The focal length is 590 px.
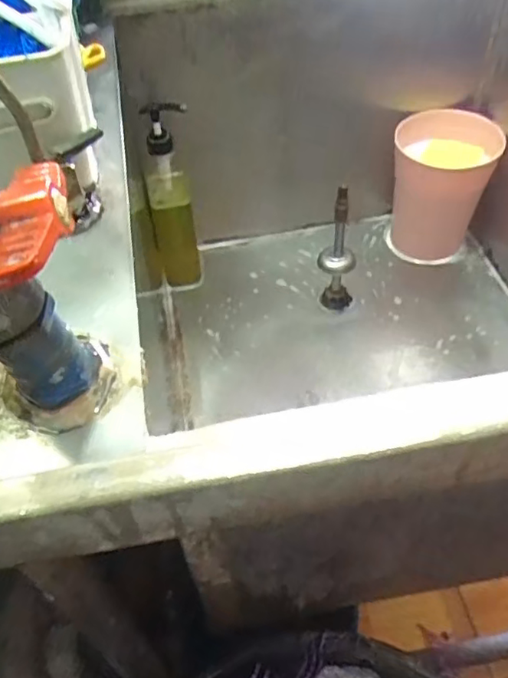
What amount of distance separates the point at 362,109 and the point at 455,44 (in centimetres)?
16.4

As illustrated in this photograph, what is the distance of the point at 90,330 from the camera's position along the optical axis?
367 mm

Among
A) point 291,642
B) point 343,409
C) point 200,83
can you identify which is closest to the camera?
point 343,409

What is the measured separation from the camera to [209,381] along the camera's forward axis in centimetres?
82.7

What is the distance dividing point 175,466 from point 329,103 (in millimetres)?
869

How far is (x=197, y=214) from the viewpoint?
1229 millimetres

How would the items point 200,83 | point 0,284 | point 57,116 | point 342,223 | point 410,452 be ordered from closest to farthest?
point 0,284, point 410,452, point 57,116, point 342,223, point 200,83

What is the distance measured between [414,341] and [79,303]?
24.10 inches

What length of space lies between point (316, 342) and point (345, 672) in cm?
45.6

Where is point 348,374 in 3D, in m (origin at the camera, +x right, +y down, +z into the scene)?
(0.134, 0.051, 0.851)

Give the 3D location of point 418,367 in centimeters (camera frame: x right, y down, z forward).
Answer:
(23.3, 4.1, 85.1)

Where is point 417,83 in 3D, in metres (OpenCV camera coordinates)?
(0.268, -0.419, 0.993)

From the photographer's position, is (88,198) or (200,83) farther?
(200,83)

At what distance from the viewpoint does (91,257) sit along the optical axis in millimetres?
417

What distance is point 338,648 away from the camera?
0.561 m

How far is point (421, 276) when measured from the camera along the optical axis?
98.4 cm

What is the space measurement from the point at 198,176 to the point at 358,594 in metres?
0.821

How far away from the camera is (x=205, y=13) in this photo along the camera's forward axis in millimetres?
776

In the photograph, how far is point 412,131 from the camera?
927 millimetres

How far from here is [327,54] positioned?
896 millimetres

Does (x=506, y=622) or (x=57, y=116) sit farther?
(x=506, y=622)

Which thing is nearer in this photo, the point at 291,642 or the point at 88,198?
the point at 88,198

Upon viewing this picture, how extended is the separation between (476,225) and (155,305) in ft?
1.832
